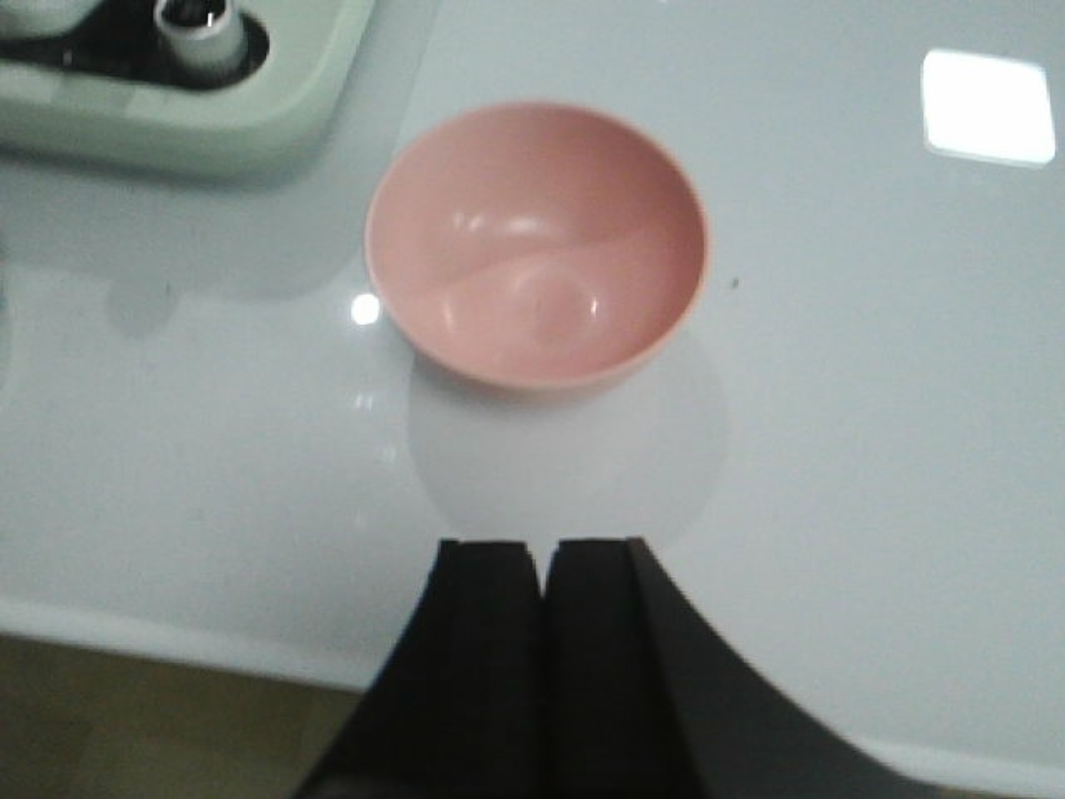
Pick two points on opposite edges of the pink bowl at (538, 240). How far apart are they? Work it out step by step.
Actual size ≈ 13.6 cm
Edge pixels: (366, 245), (708, 245)
Size in the image = 708 − 366 = 342 px
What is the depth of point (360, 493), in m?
0.33
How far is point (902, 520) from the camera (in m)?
0.33
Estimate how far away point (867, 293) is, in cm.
38.4
